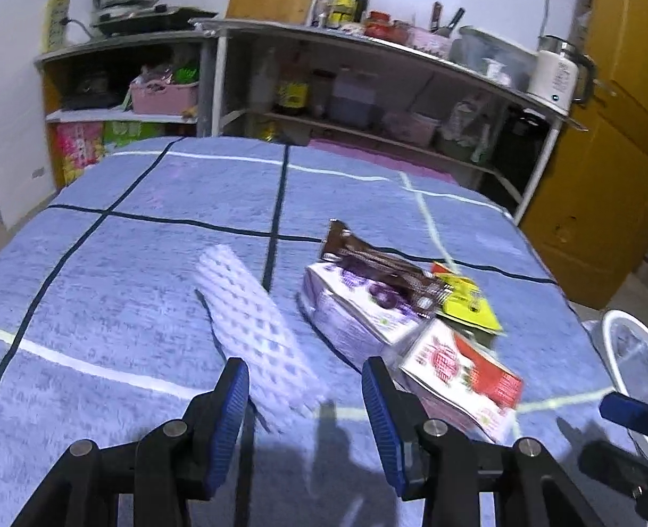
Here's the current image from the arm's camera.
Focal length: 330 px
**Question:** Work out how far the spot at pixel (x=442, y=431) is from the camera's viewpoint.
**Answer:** 2.9 in.

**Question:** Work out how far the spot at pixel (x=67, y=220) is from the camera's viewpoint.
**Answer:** 9.3 in.

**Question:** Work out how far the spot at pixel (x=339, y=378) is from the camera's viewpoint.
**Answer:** 7.2 in.

